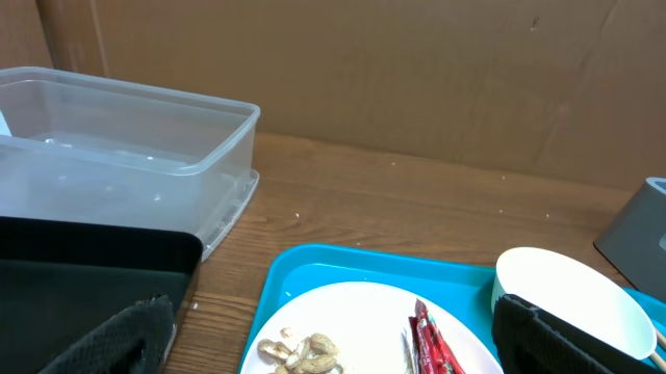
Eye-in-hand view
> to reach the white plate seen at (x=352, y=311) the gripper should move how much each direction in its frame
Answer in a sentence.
To bring the fingertips to the white plate seen at (x=352, y=311), the gripper must move 1.6 cm to the right, 14.9 cm down and 14.2 cm forward.
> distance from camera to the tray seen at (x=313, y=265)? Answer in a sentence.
The photo places the tray seen at (x=313, y=265) at a depth of 33.8 cm.
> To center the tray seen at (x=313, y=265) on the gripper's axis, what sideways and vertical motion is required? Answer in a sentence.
The in-plane displacement from the gripper axis to the tray seen at (x=313, y=265) amounts to 2.0 cm to the left and 14.6 cm down.
